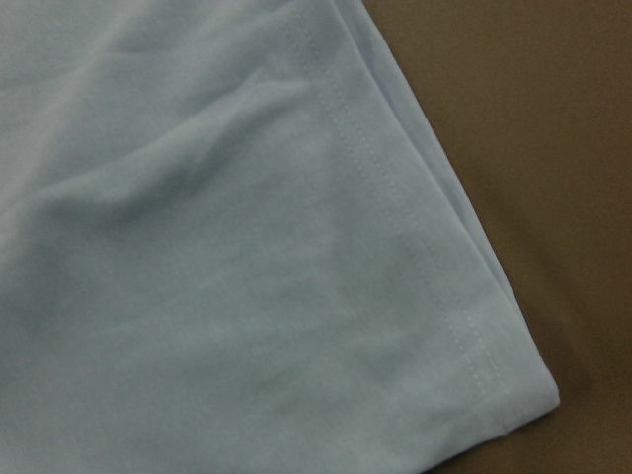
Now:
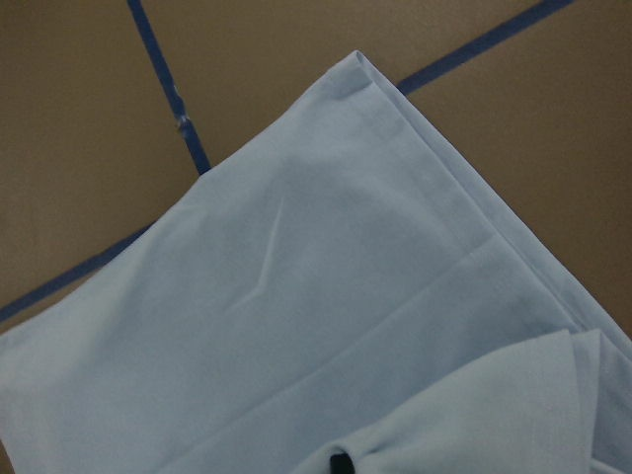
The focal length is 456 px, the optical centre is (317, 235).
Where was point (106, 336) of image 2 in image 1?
out of view
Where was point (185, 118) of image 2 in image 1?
out of view
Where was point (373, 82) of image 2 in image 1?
out of view
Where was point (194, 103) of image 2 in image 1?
out of view
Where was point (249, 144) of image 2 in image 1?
out of view
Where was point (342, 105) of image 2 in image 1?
out of view
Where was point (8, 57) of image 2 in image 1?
out of view
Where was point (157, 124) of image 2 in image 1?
out of view
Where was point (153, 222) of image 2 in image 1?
out of view
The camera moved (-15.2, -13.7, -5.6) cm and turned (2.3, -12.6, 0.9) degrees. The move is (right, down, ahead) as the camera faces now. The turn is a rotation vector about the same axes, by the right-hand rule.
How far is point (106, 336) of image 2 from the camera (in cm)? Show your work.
In image 1: out of view, so can't triangulate
Depth ≈ 31.3 cm
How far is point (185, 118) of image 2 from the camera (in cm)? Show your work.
In image 1: out of view, so can't triangulate
Depth ≈ 31.9 cm
